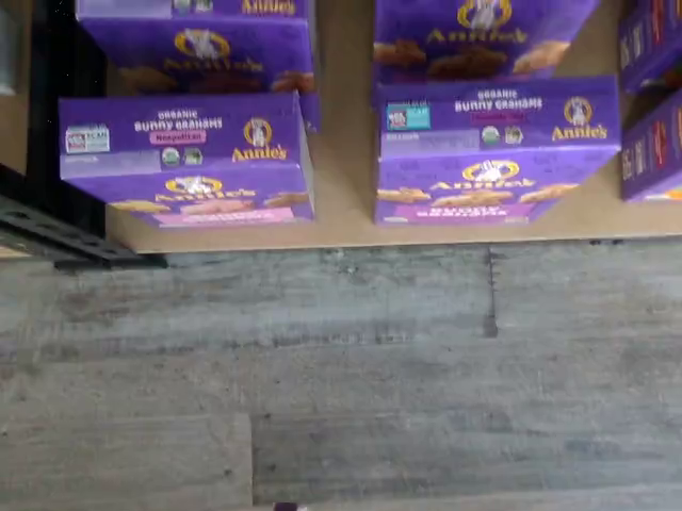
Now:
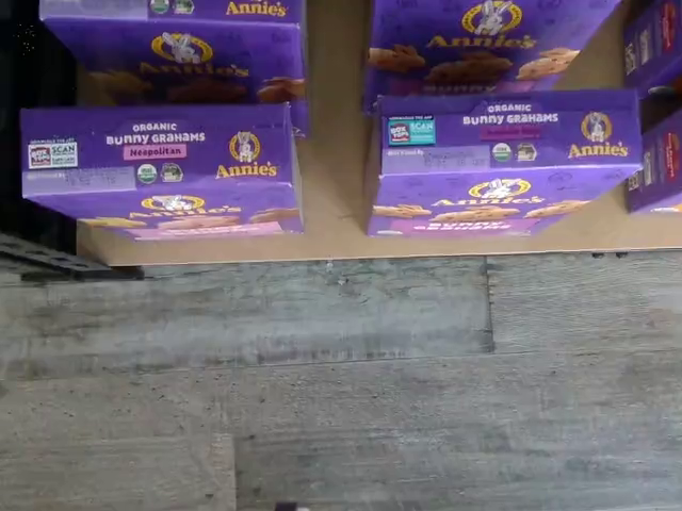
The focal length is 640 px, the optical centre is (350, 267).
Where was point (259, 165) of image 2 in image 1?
[270, 148]
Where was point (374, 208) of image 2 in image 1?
[378, 192]
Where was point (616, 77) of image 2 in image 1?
[611, 73]
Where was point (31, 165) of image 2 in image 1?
[68, 150]
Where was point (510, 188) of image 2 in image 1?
[501, 171]
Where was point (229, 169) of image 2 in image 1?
[244, 152]
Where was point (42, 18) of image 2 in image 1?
[78, 18]
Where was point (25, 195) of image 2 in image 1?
[62, 177]
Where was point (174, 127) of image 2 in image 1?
[195, 114]
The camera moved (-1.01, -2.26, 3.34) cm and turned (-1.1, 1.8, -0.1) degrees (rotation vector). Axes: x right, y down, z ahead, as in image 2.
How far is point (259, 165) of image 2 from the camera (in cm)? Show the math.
In image 1: (270, 148)
Lens distortion: small
Corrected for the turn = (270, 148) rotated by (1.1, -1.8, 0.1) degrees = (249, 135)
Disparity in y = 135 - 165 = -30 px
Pixels from centre = 135 - 267 = -132 px
Depth = (focal length * move down - pixels from centre * move ahead) / disparity = (640 * (-2.26) - (-132) * 3.34) / (-30) = (-1446.4 - (-440.88)) / (-30) = -1005.52 / (-30) = 33.5 cm
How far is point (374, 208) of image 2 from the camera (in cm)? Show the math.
In image 1: (378, 192)
Lens distortion: small
Corrected for the turn = (378, 192) rotated by (1.1, -1.8, 0.1) degrees = (358, 180)
Disparity in y = 180 - 208 = -28 px
Pixels from centre = 180 - 267 = -87 px
Depth = (focal length * move down - pixels from centre * move ahead) / disparity = (640 * (-2.26) - (-87) * 3.34) / (-28) = (-1446.4 - (-290.58)) / (-28) = -1155.82 / (-28) = 41.3 cm
